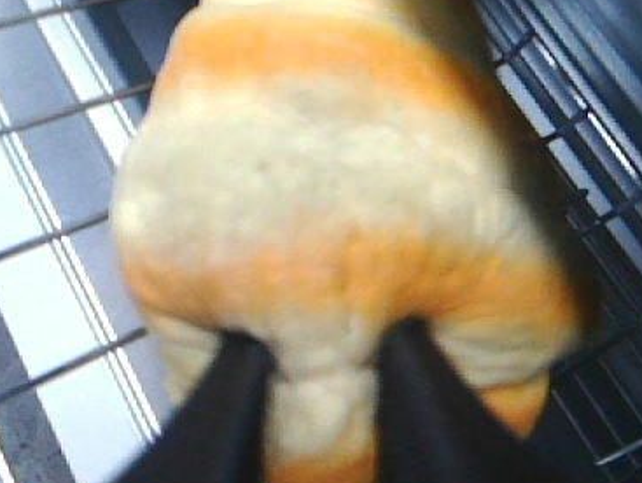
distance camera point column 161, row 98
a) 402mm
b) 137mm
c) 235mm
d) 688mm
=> b)
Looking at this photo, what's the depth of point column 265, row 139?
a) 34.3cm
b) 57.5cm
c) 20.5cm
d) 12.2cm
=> d)
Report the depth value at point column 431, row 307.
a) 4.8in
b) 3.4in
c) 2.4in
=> a)
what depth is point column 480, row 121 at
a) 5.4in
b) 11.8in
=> a)
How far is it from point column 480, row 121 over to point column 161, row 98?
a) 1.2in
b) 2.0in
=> b)
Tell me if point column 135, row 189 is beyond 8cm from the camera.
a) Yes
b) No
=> a)
